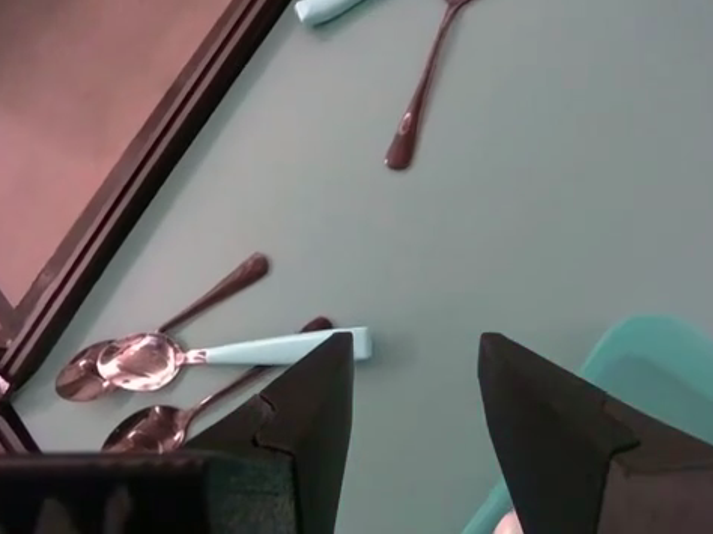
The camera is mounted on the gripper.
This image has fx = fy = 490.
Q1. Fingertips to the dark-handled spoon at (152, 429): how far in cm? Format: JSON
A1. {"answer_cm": 26}

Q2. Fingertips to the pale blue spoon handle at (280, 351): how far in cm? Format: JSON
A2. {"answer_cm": 20}

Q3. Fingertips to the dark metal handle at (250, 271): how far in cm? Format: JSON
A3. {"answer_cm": 23}

